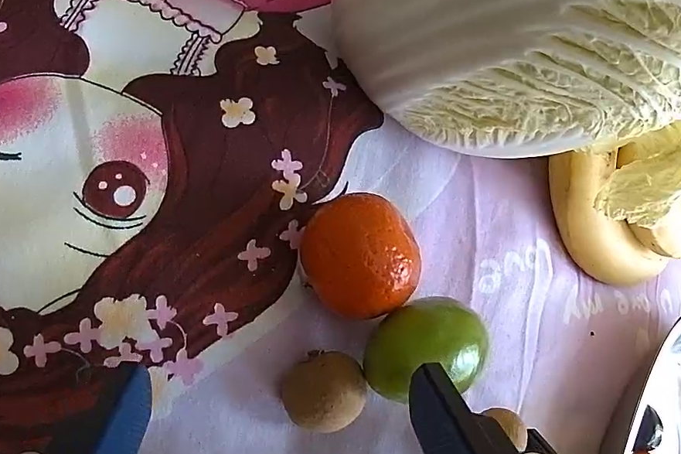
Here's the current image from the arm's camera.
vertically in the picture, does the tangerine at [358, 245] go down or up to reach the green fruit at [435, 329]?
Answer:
down
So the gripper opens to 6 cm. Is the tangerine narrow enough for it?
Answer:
yes
